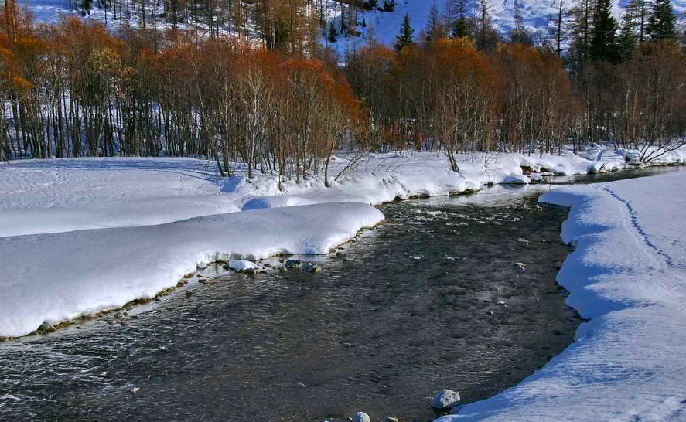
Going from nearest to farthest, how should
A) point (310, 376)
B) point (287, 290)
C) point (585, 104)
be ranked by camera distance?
point (310, 376)
point (287, 290)
point (585, 104)

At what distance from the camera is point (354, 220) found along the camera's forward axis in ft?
69.3

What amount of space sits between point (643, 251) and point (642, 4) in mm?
79975

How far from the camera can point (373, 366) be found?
367 inches

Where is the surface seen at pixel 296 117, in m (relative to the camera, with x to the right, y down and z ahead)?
(-2.57, -5.20, 29.56)

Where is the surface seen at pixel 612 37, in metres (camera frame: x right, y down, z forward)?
(34.21, -22.00, 67.75)

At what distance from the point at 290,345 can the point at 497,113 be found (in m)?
44.2

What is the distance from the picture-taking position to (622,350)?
8.12 metres

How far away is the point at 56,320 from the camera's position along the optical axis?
11.2m

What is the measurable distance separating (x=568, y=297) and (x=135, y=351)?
9525 mm

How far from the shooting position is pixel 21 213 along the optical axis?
18.9 metres

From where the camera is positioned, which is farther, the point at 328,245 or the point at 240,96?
the point at 240,96

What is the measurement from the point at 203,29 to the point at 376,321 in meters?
76.2

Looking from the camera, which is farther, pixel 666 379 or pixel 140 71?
pixel 140 71

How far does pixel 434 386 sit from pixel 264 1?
7996cm

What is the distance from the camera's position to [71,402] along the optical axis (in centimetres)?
817

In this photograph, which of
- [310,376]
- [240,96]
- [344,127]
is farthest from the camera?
[344,127]

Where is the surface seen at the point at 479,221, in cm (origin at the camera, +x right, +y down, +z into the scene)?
(581, 45, 2281)

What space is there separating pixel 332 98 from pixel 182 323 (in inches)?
901

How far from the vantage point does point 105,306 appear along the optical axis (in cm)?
1216

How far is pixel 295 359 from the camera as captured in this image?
9.65 meters

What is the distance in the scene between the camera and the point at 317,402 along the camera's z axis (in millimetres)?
8094

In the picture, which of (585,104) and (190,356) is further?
(585,104)
